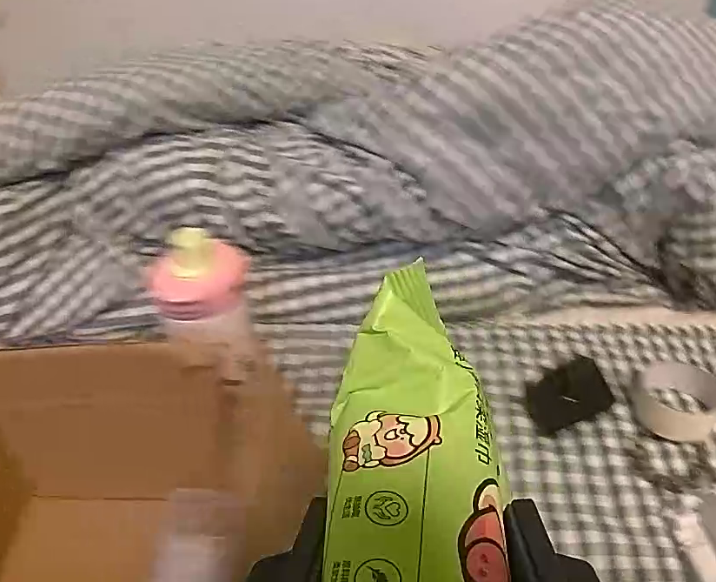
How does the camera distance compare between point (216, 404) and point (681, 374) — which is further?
point (681, 374)

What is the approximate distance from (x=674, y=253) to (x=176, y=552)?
0.537 metres

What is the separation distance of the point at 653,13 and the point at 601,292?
31.8 centimetres

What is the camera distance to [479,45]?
45.6cm

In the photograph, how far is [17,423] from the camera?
327 millimetres

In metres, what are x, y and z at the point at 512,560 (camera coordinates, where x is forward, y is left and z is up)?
(0.089, -0.029, -0.051)

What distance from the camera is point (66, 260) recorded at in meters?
0.529

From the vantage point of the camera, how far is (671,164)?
1.501ft

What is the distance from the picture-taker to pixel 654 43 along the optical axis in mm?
422

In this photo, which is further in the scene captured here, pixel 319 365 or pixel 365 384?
pixel 319 365

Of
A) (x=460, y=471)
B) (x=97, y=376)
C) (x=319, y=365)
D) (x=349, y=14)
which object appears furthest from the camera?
(x=349, y=14)

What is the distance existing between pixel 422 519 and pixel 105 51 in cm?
155.9

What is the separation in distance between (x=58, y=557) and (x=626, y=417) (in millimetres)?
484

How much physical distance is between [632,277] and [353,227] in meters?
0.318

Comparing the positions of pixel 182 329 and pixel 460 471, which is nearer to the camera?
pixel 460 471

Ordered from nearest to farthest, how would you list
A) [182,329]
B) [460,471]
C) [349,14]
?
[460,471], [182,329], [349,14]

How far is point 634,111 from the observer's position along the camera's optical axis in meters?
0.434

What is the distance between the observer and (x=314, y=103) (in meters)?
0.595

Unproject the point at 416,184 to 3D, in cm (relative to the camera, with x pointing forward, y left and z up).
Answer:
(48.2, -5.2, 9.7)

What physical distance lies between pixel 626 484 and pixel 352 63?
57.1 centimetres

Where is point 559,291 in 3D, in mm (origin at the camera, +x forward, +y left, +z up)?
(554, -217, 3)

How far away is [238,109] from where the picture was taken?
552 mm

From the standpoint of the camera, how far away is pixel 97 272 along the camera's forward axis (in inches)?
20.98
